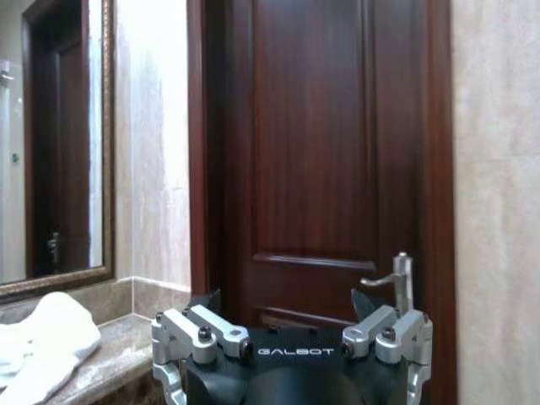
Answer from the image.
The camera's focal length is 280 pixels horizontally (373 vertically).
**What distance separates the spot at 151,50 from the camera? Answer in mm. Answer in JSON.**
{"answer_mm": 1124}

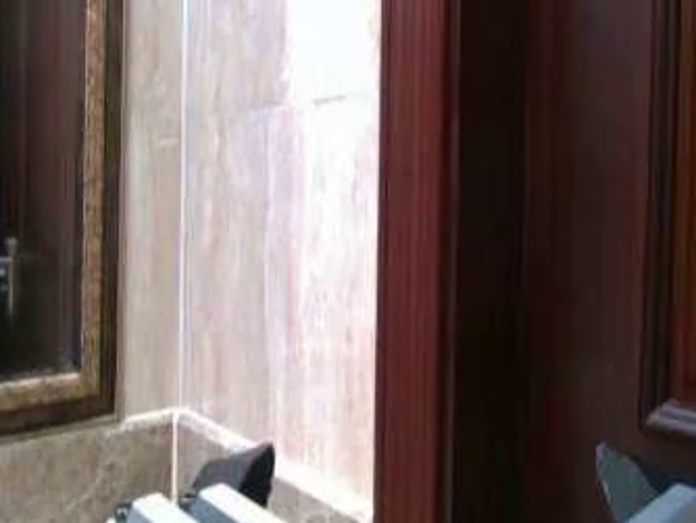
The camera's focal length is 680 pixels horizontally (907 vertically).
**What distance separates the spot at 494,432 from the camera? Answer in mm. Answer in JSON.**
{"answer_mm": 575}

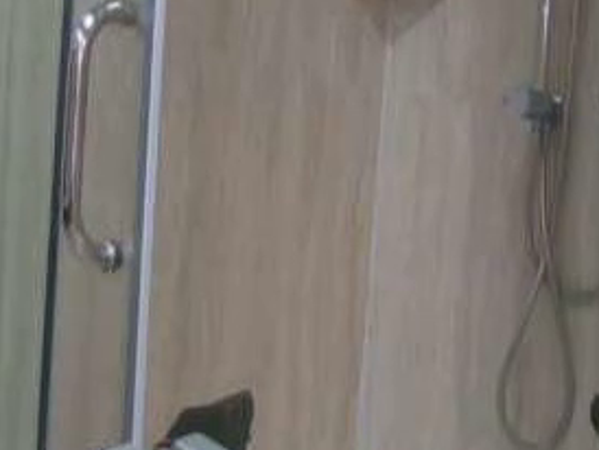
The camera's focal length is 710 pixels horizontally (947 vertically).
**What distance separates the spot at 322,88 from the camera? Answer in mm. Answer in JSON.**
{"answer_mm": 1290}

